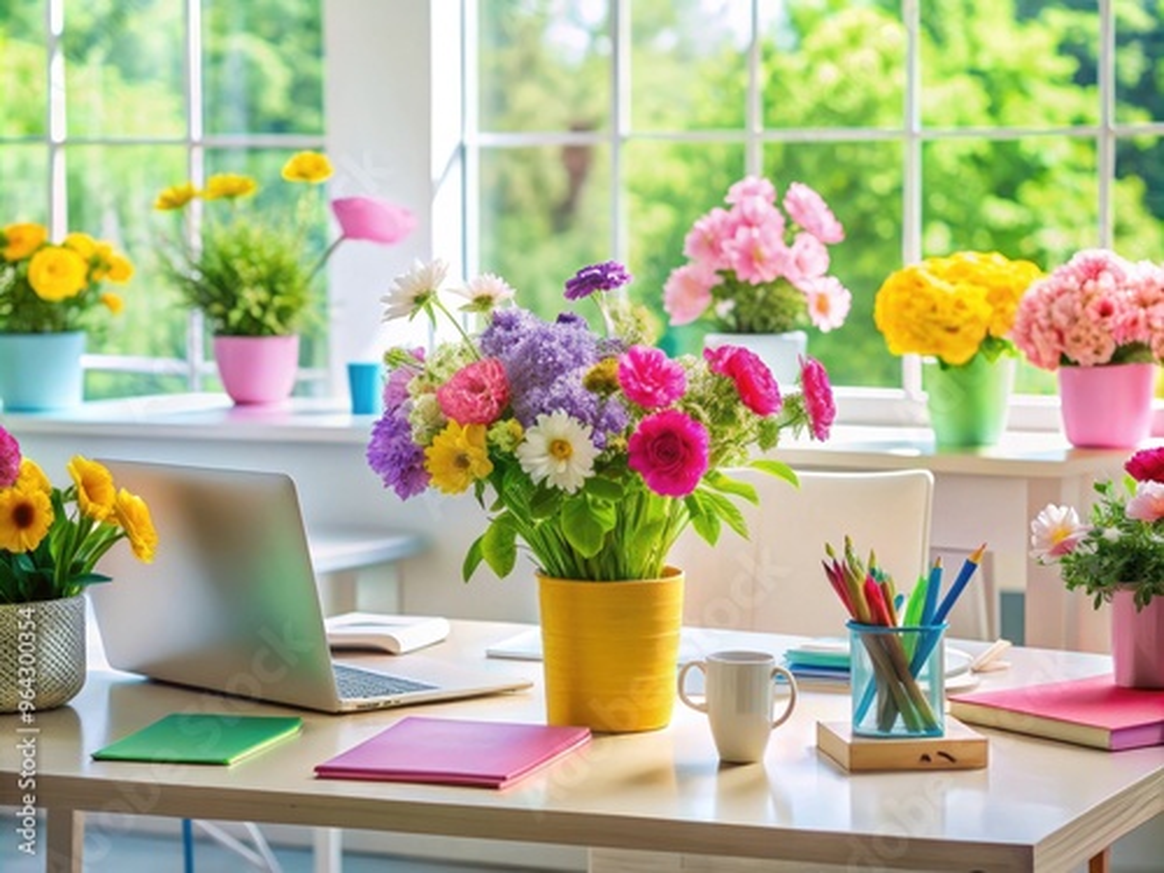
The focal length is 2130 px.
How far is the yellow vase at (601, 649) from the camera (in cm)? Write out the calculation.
Edge pixels: (610, 582), (610, 734)
True span: about 15.8 cm
Span in pixels = 734 - 582 = 152 px
Depth = focal length * true span / span in pixels = 2130 * 15.8 / 152 = 221.4 cm
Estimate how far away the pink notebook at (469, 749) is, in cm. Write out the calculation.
Edge pixels: (316, 775), (589, 730)
True span: about 27.1 cm
Span in pixels = sqrt((589 - 316)^2 + (775 - 730)^2) = 277 px
Depth = focal length * true span / span in pixels = 2130 * 27.1 / 277 = 208.4 cm
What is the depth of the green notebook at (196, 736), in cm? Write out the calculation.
Edge pixels: (92, 755), (301, 720)
True span: about 21.7 cm
Span in pixels = sqrt((301 - 92)^2 + (755 - 720)^2) = 212 px
Depth = focal length * true span / span in pixels = 2130 * 21.7 / 212 = 218.0 cm
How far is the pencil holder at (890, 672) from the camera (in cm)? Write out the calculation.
Edge pixels: (896, 627), (896, 737)
True span: about 10.8 cm
Span in pixels = 737 - 627 = 110 px
Depth = focal length * true span / span in pixels = 2130 * 10.8 / 110 = 209.1 cm
